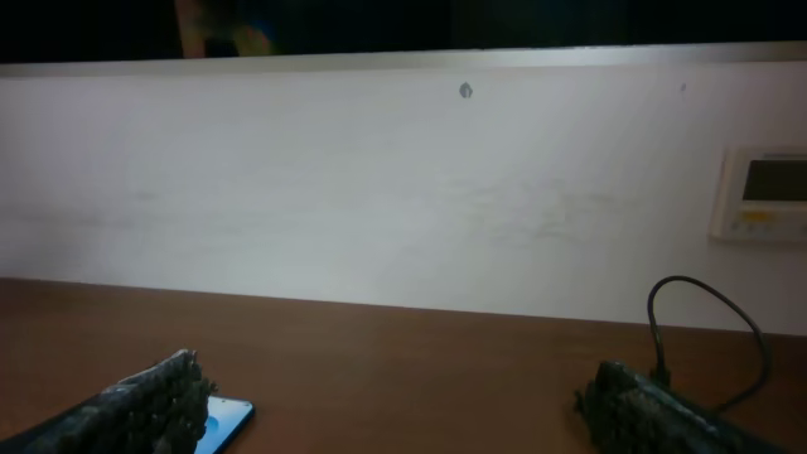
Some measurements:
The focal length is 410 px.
### How far should I advance the hand so its fingertips are level with the phone at (231,411) (meters)? A rough figure will do.
0.22 m

### For the phone at (231,411), give the up-or-down offset from the gripper's boresight in the wrist image. (Unit: meters) A rough figure will do.
0.27 m down

### Should you shift left or right to be lined up with the phone at (231,411)?
left

